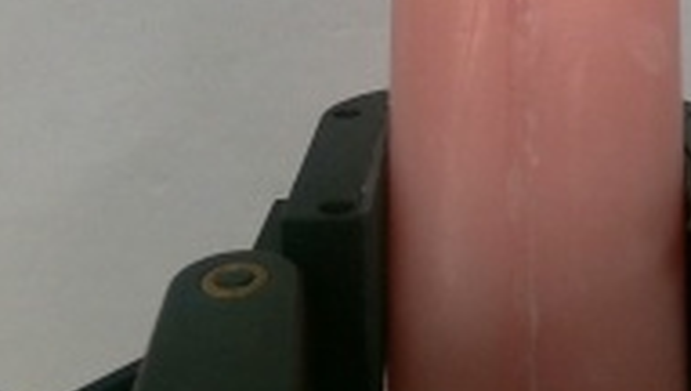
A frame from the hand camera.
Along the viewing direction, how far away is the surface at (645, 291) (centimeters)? About 7.5 centimeters
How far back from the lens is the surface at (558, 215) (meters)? About 0.074 meters
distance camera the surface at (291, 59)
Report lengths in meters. About 0.130 meters
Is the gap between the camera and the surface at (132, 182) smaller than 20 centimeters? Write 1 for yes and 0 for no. 1
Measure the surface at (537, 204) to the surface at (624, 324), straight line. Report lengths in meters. About 0.015 meters
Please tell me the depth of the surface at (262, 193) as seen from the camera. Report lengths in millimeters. About 130 millimeters
